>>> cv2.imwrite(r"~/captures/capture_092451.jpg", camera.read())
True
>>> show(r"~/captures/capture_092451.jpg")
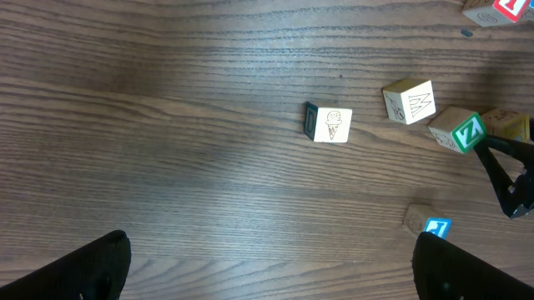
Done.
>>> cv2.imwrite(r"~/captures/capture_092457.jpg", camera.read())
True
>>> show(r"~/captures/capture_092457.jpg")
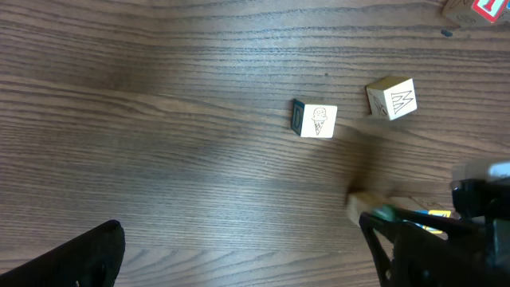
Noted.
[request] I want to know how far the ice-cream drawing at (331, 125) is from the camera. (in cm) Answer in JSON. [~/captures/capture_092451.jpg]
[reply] {"value_cm": 22.5}
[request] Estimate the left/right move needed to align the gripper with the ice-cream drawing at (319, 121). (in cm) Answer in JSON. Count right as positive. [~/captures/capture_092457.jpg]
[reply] {"right_cm": 5.6}
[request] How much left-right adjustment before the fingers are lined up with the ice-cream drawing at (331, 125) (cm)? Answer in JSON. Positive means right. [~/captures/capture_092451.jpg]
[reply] {"right_cm": 5.3}
